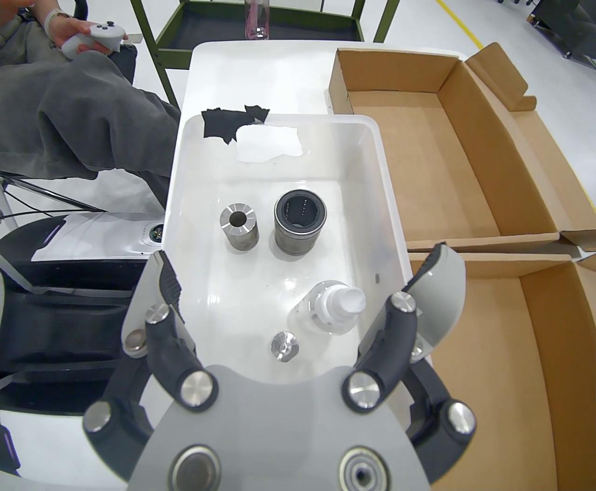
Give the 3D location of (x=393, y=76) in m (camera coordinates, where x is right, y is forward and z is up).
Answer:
(0.174, 0.360, 0.270)

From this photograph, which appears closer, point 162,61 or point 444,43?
point 162,61

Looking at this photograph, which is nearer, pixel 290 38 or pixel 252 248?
pixel 252 248

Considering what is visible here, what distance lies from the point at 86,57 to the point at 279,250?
426 millimetres

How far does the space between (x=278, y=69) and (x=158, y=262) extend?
44.5cm

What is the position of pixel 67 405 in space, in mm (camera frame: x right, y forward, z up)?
(-440, 392, -336)

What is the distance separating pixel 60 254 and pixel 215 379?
25.83 inches

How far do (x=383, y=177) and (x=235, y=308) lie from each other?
20.6cm

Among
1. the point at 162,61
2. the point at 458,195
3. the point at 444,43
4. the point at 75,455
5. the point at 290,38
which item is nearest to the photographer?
the point at 458,195

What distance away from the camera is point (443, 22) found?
1.81 meters

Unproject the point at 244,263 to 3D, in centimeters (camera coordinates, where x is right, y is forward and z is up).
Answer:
(-5.6, 26.8, -3.3)

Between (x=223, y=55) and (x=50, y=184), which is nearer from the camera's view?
(x=223, y=55)

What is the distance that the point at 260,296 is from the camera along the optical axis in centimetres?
25.5

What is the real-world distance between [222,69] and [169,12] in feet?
6.68

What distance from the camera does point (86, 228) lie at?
0.51 meters

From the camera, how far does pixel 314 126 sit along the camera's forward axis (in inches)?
9.13

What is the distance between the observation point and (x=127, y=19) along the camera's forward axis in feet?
5.04

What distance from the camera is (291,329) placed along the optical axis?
0.24m

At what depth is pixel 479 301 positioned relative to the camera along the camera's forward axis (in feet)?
0.84

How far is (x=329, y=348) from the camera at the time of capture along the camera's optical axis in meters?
0.24

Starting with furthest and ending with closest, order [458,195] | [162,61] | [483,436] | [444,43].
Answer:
[444,43] → [162,61] → [458,195] → [483,436]

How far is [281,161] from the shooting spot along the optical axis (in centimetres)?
28.1

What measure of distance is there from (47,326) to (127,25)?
2176 mm
